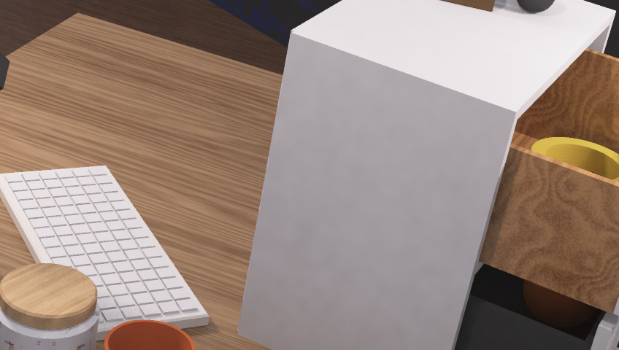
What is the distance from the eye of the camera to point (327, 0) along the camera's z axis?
417.7 cm

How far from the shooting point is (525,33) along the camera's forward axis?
1248 mm

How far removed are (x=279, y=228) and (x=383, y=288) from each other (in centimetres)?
11.1

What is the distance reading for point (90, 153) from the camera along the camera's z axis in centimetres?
156.5

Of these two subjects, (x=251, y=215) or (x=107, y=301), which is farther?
(x=251, y=215)

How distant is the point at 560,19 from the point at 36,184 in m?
0.581

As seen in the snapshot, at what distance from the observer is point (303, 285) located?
1241 mm

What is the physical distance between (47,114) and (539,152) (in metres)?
0.628

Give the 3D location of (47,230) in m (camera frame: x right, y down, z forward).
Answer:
(-0.268, 0.056, 1.371)

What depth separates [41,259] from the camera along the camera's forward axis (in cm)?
132.8

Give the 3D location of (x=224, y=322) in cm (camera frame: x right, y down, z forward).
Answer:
(-8.3, 14.5, 131.1)

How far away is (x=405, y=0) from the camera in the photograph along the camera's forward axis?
127.2 centimetres

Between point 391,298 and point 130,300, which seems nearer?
point 391,298

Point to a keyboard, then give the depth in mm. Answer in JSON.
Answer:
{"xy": [100, 244], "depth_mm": 1367}

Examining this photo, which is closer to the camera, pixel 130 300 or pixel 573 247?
pixel 573 247

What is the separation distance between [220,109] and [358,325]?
1.867ft

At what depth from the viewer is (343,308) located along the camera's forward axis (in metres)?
1.230

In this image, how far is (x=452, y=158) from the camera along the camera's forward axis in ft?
3.690
